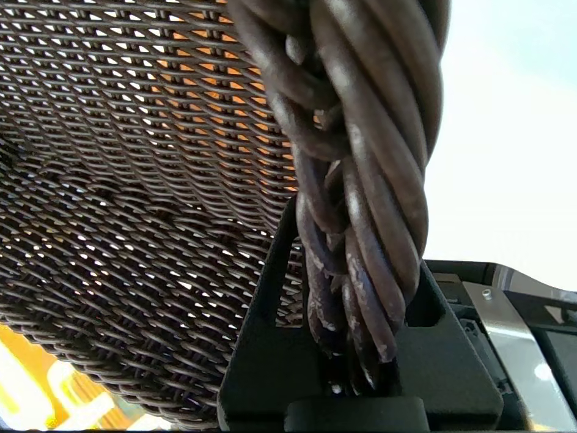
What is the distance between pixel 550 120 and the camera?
28.0cm

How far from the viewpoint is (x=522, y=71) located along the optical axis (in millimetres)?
278

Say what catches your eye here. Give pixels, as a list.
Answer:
- dark weave [88, 150]

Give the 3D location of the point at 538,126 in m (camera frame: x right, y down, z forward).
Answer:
(0.186, -0.067, 0.289)

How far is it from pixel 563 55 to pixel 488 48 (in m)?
0.051

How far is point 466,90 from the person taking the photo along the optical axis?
0.316 meters

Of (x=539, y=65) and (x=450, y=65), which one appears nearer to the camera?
(x=539, y=65)

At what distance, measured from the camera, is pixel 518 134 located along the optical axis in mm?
302

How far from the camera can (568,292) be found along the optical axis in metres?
0.334

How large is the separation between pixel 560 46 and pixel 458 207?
16.2 centimetres

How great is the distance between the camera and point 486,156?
0.332 m

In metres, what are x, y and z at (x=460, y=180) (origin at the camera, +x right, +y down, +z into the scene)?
(0.160, -0.034, 0.363)

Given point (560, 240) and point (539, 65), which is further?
point (560, 240)

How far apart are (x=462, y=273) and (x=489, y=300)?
0.040m

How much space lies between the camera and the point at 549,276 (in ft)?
1.123

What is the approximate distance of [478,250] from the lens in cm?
38.7

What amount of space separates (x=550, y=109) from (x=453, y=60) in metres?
0.080
